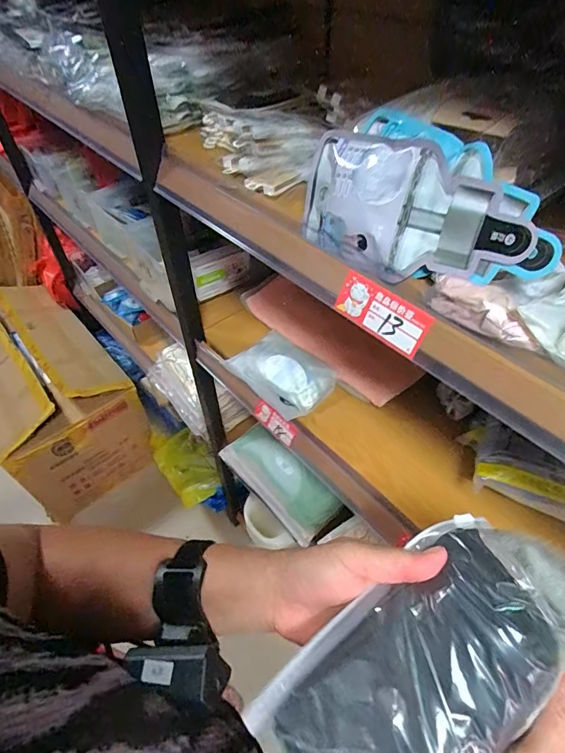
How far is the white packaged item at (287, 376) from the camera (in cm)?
69.9
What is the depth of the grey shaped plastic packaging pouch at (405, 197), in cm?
34.2
